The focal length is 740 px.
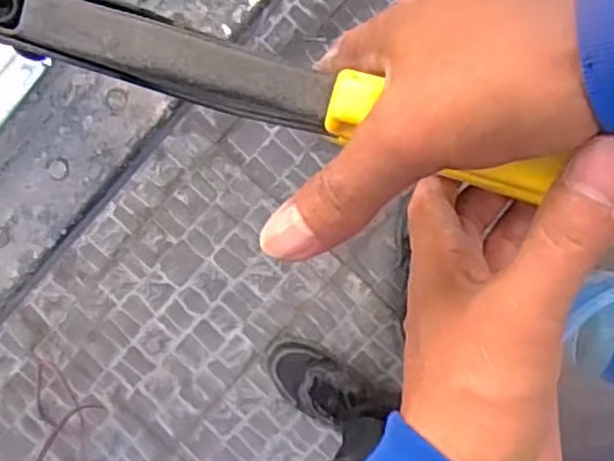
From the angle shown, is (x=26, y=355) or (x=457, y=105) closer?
(x=457, y=105)

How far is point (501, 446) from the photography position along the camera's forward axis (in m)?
0.212

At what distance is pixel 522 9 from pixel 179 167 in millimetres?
1141

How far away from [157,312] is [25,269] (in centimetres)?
92.3

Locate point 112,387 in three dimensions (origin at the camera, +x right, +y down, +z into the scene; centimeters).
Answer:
(-35.5, 28.5, 133.1)

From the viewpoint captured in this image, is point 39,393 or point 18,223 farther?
point 39,393

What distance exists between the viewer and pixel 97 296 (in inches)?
51.98

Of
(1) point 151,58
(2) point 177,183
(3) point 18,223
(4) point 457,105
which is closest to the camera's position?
(4) point 457,105

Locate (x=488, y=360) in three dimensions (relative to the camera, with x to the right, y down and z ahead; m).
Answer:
(0.052, 0.037, 0.211)

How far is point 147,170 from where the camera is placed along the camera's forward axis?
1.286 m

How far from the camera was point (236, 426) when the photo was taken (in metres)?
1.340

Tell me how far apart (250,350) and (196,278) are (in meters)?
0.159

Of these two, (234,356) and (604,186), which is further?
(234,356)

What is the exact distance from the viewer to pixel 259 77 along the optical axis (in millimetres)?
236

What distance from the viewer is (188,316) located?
51.81 inches

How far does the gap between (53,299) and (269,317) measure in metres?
0.393

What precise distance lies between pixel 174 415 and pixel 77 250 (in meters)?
0.346

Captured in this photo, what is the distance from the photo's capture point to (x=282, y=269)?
130.5cm

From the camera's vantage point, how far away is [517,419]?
21.1 cm

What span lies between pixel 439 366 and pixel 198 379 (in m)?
1.148

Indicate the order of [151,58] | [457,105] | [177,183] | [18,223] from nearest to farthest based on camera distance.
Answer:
[457,105], [151,58], [18,223], [177,183]

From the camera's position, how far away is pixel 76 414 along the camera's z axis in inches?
51.31

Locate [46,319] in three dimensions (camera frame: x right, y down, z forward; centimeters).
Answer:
(-47.2, 16.2, 132.6)
